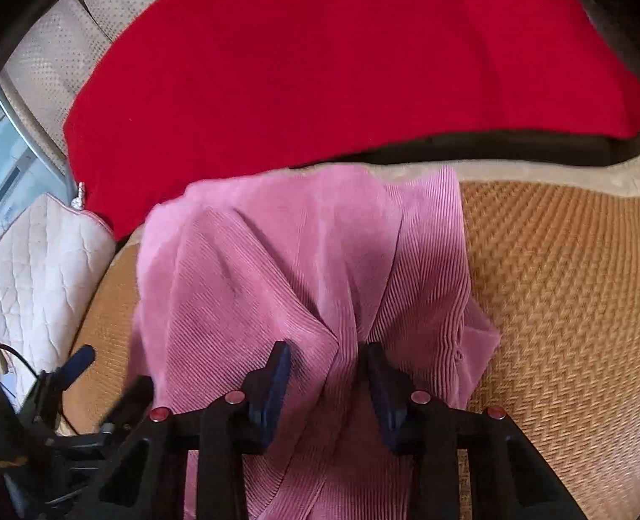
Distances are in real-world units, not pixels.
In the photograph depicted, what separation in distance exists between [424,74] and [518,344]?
1.046 ft

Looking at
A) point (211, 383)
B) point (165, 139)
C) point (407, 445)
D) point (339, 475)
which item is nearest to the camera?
point (407, 445)

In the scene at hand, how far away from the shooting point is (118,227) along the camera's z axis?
0.526 metres

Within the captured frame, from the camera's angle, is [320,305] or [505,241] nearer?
[320,305]

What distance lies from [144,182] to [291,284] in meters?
0.553

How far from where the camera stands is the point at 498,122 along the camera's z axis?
0.234m

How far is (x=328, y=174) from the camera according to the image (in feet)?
0.608

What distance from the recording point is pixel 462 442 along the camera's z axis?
0.058 meters

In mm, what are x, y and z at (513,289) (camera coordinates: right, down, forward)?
(146, 19, 155)

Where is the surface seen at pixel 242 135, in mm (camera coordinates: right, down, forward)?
(-126, -205, 376)

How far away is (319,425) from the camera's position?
0.337 ft

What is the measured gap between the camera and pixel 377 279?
14.8 cm

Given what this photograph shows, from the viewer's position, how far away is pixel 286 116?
0.341 metres

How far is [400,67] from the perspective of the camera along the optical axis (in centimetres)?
25.8

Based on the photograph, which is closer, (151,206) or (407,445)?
(407,445)

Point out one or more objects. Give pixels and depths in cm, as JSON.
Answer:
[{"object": "pink corduroy garment", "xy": [279, 270], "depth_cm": 14.6}]

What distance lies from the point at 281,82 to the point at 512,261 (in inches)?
14.82

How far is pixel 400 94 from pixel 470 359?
31.4 centimetres
